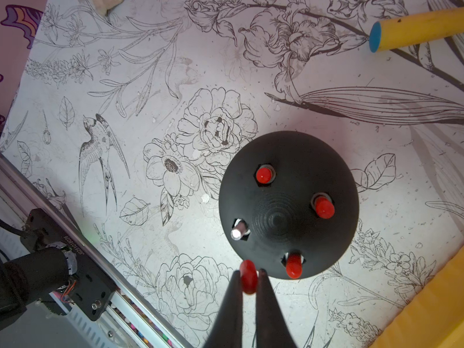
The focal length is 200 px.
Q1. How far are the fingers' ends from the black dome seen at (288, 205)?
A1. The gap is 4.8 centimetres.

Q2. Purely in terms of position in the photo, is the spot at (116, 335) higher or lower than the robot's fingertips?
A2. In the photo, the spot at (116, 335) appears lower than the robot's fingertips.

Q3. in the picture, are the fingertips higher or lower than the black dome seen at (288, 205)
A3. In the picture, the fingertips appear lower than the black dome seen at (288, 205).

